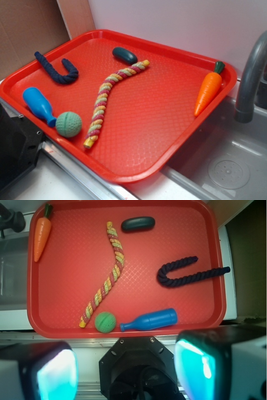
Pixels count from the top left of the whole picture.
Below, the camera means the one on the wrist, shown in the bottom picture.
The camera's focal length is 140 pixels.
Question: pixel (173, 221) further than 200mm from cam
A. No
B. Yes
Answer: B. Yes

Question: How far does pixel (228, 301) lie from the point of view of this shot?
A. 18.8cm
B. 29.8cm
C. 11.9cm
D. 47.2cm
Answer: B. 29.8cm

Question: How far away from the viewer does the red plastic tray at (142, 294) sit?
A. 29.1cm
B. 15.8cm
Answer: A. 29.1cm

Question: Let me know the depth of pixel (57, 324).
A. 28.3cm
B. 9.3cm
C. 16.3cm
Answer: A. 28.3cm

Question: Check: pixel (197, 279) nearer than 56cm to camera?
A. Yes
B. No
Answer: A. Yes

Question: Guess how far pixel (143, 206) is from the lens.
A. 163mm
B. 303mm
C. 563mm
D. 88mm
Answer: B. 303mm

